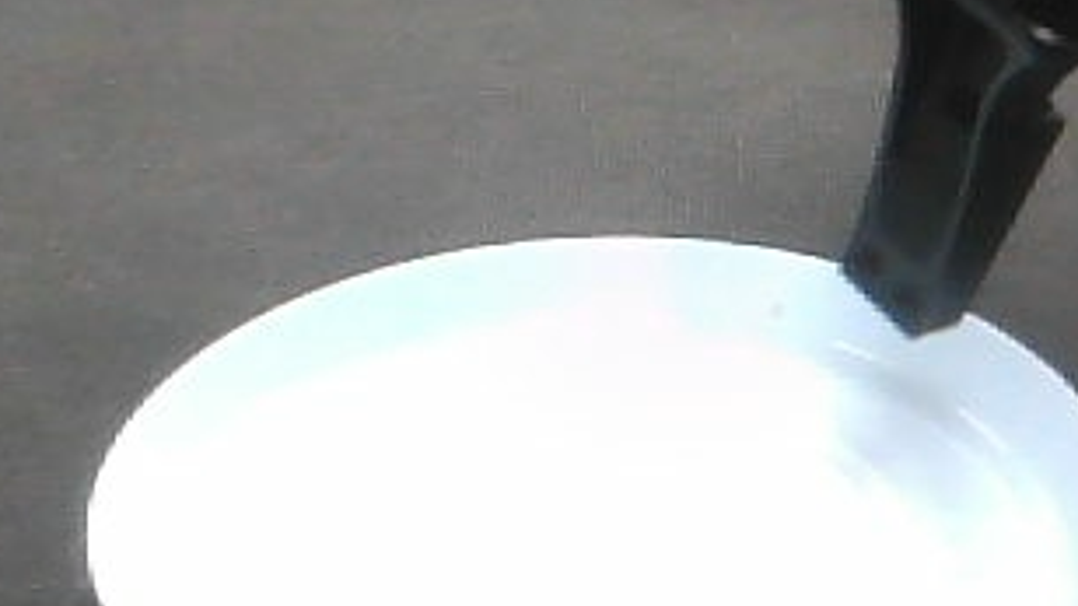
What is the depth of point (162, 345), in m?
0.401
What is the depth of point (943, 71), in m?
0.279
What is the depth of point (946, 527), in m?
0.325
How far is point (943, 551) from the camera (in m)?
0.317
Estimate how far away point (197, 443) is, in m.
0.338
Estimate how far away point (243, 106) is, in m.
0.548
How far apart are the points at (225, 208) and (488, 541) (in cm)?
18.2
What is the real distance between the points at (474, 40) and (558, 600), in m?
0.344
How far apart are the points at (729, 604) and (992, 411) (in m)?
0.081
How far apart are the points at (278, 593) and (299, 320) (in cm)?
7.7
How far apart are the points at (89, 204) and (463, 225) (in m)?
0.106
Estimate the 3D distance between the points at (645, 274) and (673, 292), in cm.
0.8
